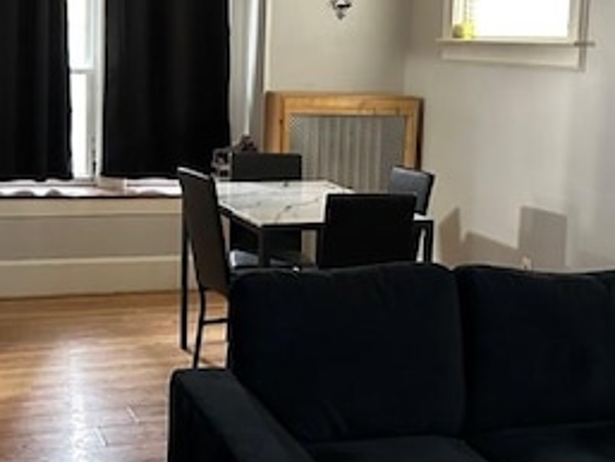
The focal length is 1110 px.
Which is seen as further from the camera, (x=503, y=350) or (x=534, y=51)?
(x=534, y=51)

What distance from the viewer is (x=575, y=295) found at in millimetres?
3125

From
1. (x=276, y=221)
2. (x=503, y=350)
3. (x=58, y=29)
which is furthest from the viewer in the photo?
(x=58, y=29)

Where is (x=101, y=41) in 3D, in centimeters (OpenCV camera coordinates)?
(-117, -108, 634)

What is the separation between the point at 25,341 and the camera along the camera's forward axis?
5.36 metres

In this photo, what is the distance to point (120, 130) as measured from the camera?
640 cm

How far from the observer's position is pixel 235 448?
7.92 feet

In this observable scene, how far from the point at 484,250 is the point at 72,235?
229cm

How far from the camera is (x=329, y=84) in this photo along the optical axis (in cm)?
664

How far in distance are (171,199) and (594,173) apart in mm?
2560

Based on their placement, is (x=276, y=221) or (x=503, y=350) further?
(x=276, y=221)

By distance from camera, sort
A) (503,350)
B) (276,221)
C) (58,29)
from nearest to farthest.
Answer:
(503,350)
(276,221)
(58,29)

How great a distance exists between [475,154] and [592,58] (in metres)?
1.14

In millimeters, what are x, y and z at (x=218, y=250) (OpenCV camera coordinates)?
(-370, 78, 4690)

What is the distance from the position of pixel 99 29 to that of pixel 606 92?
2958mm

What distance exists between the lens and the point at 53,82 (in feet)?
20.3

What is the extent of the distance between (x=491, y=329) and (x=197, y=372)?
81 centimetres

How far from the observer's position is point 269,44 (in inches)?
254

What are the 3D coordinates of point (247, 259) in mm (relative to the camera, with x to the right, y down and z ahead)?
(-274, 130, 5155)

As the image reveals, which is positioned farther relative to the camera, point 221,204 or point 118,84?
point 118,84

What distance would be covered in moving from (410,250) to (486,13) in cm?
201

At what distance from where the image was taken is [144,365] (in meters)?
5.04

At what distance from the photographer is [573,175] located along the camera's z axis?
509cm
